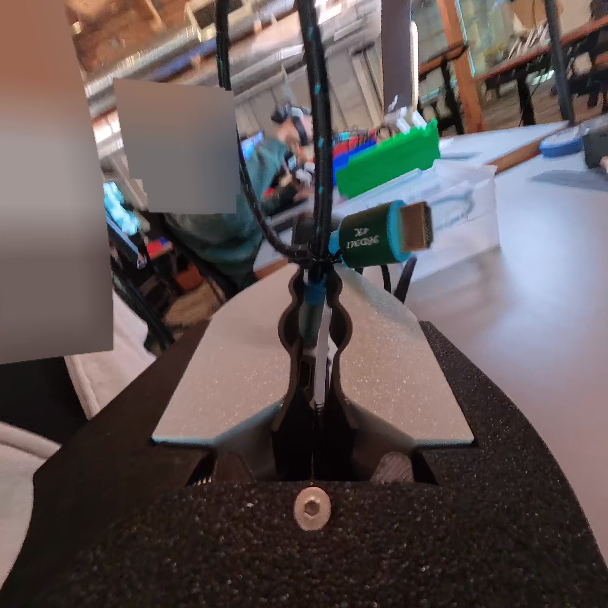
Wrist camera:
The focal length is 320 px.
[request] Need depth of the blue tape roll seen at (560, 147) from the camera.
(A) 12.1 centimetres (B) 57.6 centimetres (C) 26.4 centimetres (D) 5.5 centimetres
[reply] (B)
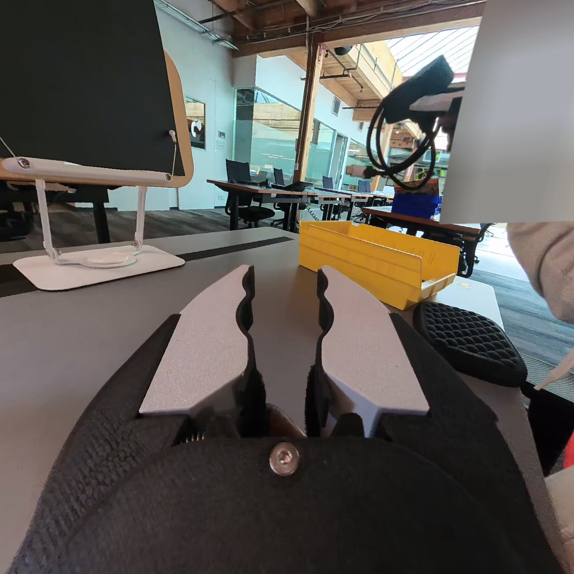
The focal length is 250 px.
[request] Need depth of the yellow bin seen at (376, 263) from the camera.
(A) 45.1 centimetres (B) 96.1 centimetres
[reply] (A)
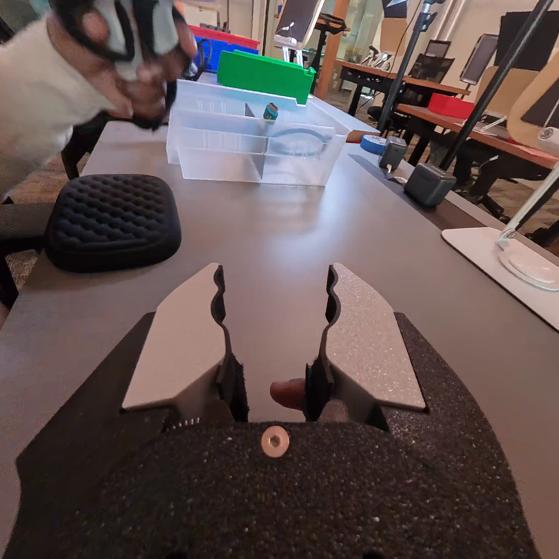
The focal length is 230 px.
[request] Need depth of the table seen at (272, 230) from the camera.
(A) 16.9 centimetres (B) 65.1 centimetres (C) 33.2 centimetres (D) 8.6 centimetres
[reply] (C)
